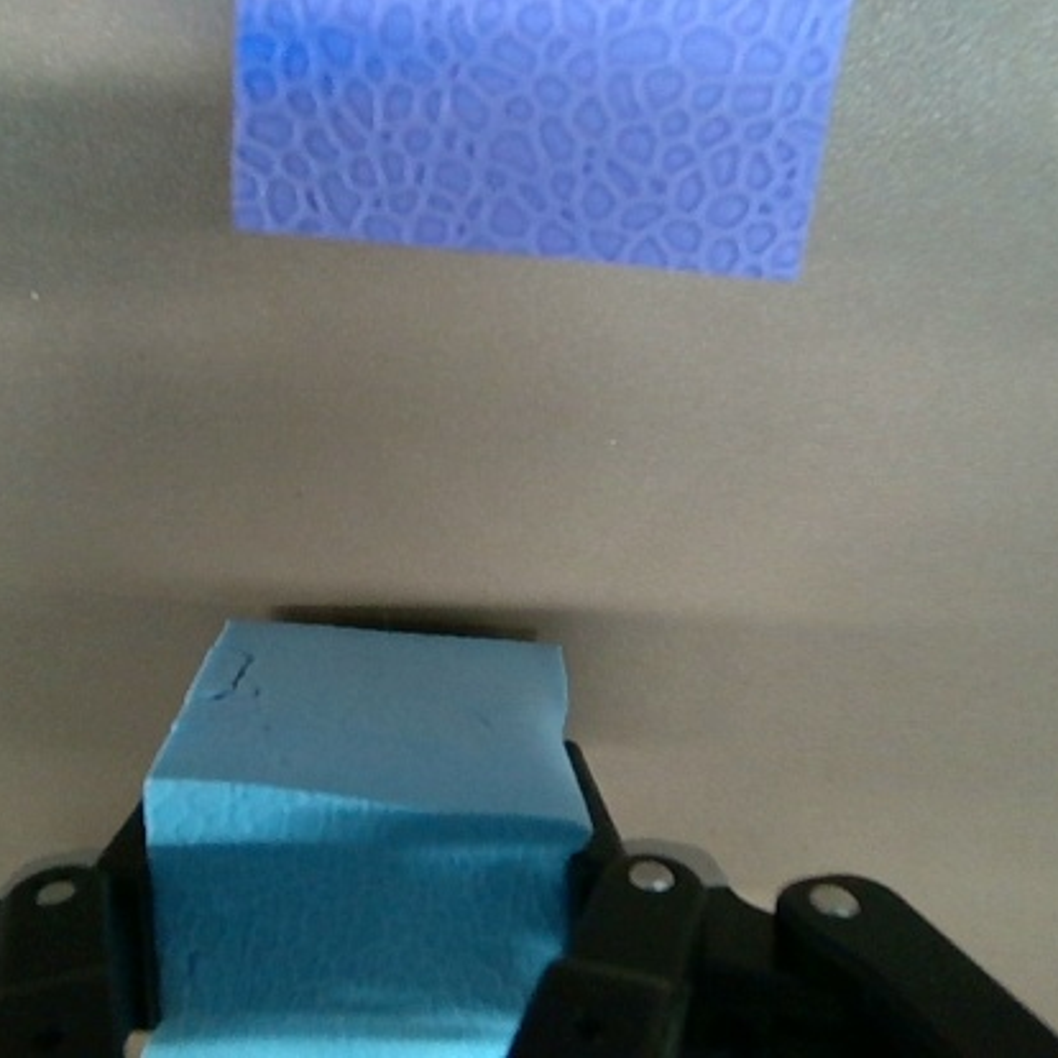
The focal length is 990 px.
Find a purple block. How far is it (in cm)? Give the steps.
Pixel: (560, 42)
Endpoints: (233, 47), (839, 56)
Size in the image = sqrt((839 - 233)^2 + (56 - 47)^2) = 606 px
Real size: about 5.8 cm
Distance from the camera = focal length * real size / size in the image = 990 * 5.8 / 606 = 9.5 cm
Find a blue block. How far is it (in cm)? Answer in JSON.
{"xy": [359, 842], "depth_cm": 11.9}
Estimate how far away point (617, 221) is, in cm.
9.9
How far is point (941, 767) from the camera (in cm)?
18.0
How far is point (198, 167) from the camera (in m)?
0.15
